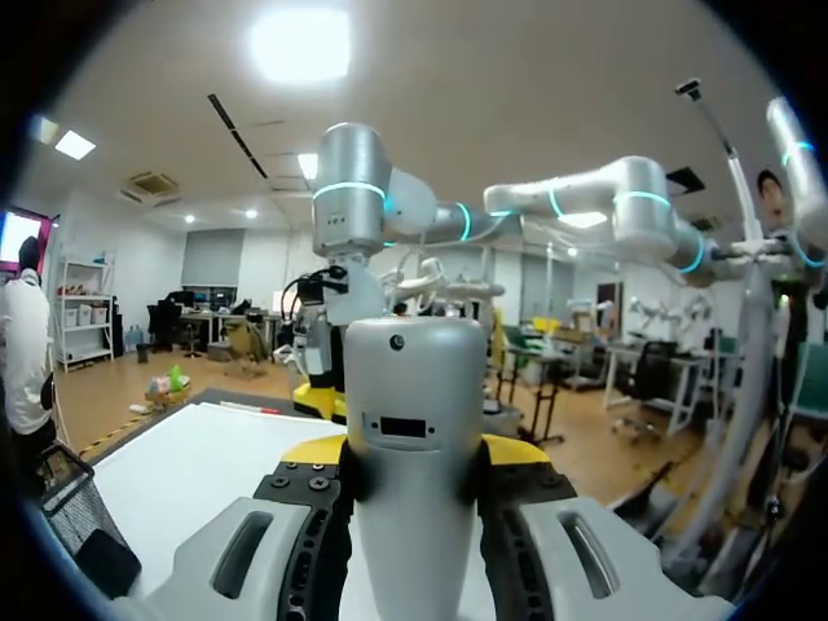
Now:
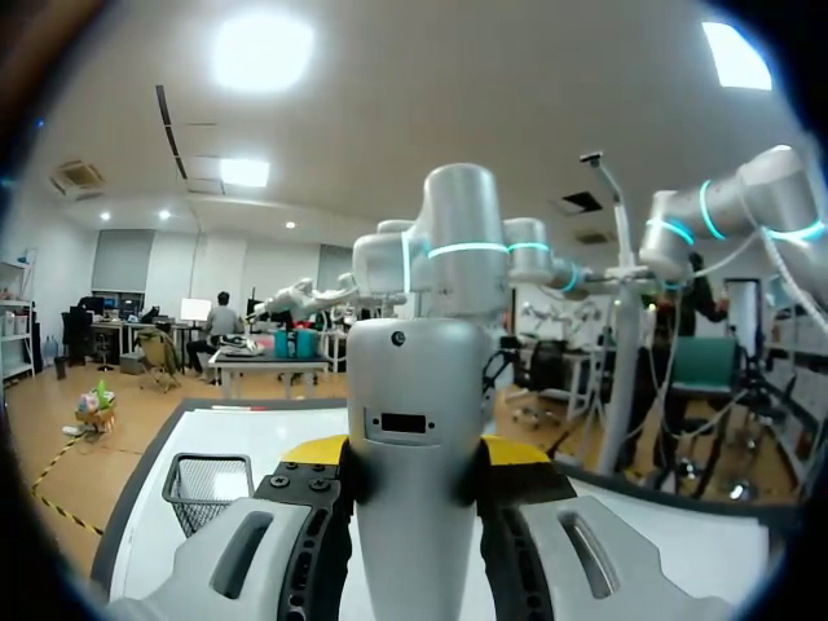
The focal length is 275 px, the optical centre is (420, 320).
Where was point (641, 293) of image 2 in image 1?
[771, 277]
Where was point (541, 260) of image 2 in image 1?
[660, 219]
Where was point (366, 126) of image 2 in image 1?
[441, 105]
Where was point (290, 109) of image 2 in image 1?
[355, 97]
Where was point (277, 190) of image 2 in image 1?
hidden
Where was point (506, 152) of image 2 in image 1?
[596, 122]
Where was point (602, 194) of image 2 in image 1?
[702, 170]
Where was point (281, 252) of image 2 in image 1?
hidden
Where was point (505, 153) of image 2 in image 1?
[595, 123]
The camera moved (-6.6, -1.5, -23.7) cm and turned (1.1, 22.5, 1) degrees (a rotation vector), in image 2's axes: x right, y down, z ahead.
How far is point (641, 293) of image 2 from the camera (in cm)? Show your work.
In image 1: (771, 277)
Lens distortion: too large to triangulate
Depth ≈ 75.4 cm
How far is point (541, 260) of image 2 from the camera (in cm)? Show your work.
In image 1: (660, 219)
Lens distortion: too large to triangulate
Depth ≈ 70.2 cm
